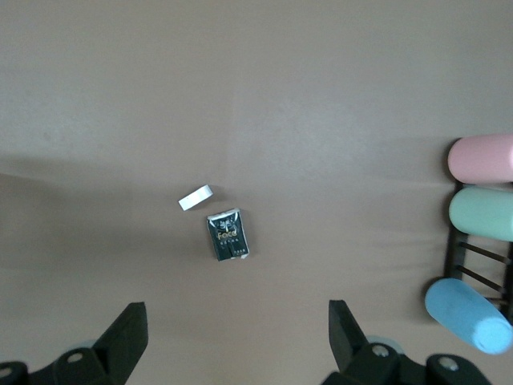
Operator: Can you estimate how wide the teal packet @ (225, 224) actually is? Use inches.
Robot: Best guess: 2.0in.
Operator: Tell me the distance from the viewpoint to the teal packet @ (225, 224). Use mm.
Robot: 491mm or so.
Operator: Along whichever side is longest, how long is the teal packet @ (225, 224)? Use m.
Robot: 0.075m or so.
